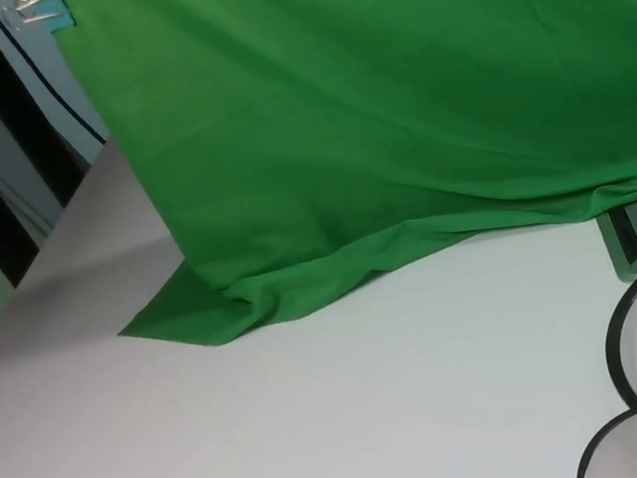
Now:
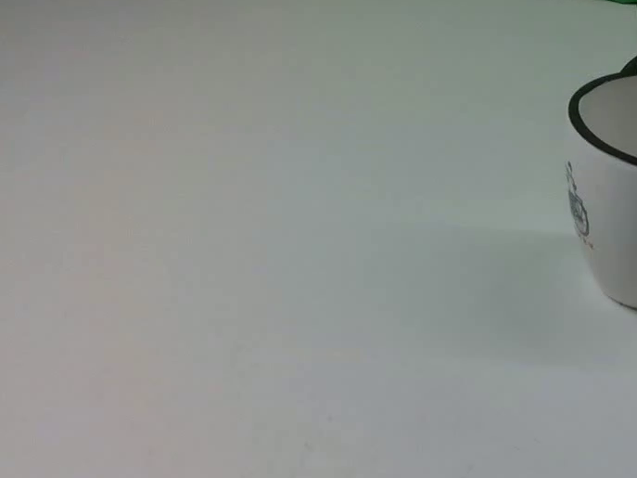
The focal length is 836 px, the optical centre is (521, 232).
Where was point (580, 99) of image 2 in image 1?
[585, 477]
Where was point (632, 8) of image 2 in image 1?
[593, 223]
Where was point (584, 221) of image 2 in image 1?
out of view
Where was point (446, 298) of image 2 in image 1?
out of view
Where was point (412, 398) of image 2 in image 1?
out of view
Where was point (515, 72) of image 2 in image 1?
[516, 353]
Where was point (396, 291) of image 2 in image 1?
out of view
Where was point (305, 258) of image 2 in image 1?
out of view
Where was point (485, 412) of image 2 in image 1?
out of view
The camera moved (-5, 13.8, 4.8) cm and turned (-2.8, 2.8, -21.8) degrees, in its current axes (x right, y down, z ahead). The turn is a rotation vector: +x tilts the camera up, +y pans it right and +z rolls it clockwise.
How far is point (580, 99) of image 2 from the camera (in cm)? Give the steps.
In image 1: (585, 477)
Lens distortion: small
Corrected for the turn = (585, 477) rotated by (2.8, -2.8, 21.8) degrees = (458, 433)
Shift in y = 433 - 99 = 334 px
Pixels from centre = 433 - 232 = 201 px
Depth = (focal length * move down - pixels from centre * move ahead) / shift = (836 * 13.8 - 201 * 4.8) / 334 = (11536.8 - 964.8) / 334 = 10572 / 334 = 31.7 cm
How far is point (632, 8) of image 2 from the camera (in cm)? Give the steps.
In image 1: (593, 223)
Lens distortion: small
Corrected for the turn = (593, 223) rotated by (2.8, -2.8, 21.8) degrees = (559, 203)
Shift in y = 203 - 8 = 195 px
Pixels from centre = 203 - 232 = -29 px
Depth = (focal length * move down - pixels from centre * move ahead) / shift = (836 * 13.8 - (-29) * 4.8) / 195 = (11536.8 - (-139.2)) / 195 = 11676 / 195 = 59.9 cm
